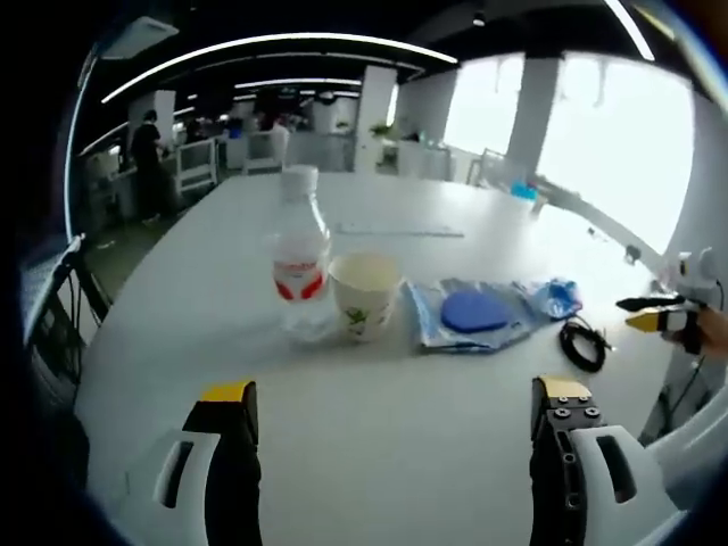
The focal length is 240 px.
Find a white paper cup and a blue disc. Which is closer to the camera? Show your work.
White paper cup: pixel (365, 279), depth ≈ 25.9 cm
Blue disc: pixel (471, 312), depth ≈ 31.3 cm
Comparison: 25.9 < 31.3
Closer to the camera: white paper cup
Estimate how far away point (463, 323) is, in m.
0.292
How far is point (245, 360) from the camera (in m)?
0.214
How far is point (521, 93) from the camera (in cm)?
202.4
